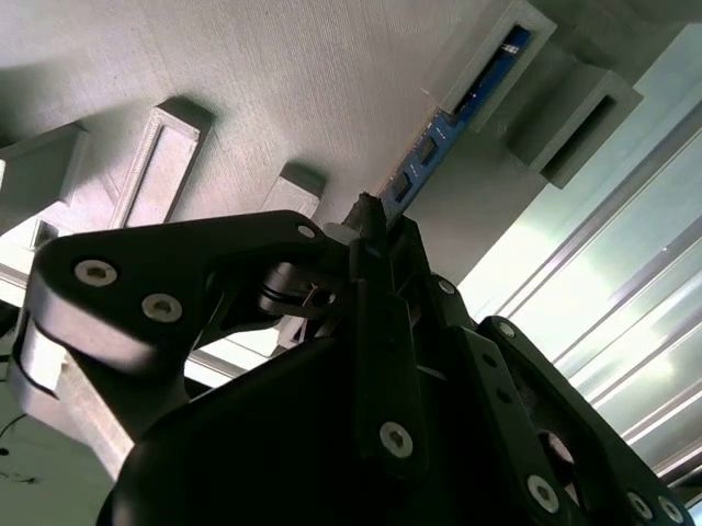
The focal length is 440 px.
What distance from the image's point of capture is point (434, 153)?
0.456 feet

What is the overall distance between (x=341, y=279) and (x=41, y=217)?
5.69 inches

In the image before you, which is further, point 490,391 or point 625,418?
point 625,418

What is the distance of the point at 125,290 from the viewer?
0.242 feet

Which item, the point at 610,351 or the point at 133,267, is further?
the point at 610,351

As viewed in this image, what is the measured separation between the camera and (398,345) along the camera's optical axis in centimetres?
8.8

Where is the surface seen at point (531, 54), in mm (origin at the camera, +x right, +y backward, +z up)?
(51, -122, 58)

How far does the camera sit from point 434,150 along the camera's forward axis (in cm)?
13.8

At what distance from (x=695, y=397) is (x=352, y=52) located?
25.0 cm

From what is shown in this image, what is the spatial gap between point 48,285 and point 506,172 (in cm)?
14.9

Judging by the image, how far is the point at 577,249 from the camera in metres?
0.188

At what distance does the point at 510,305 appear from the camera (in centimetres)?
20.4

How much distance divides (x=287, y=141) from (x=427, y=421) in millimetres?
114

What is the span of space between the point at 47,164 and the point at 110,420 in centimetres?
12.3

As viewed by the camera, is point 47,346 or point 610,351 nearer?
point 47,346

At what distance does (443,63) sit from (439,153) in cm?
3.4

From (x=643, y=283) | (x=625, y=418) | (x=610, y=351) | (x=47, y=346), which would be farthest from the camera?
(x=625, y=418)

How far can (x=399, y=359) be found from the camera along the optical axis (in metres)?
0.084

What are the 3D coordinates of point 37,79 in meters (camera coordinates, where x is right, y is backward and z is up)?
(-0.110, -0.151, 0.063)

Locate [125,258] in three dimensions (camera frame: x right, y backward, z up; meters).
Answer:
(-0.042, -0.080, 0.000)

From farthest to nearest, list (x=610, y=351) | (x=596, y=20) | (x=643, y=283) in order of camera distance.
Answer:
1. (x=610, y=351)
2. (x=643, y=283)
3. (x=596, y=20)

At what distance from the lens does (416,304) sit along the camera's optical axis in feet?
0.401

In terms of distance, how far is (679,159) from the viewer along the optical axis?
167 millimetres
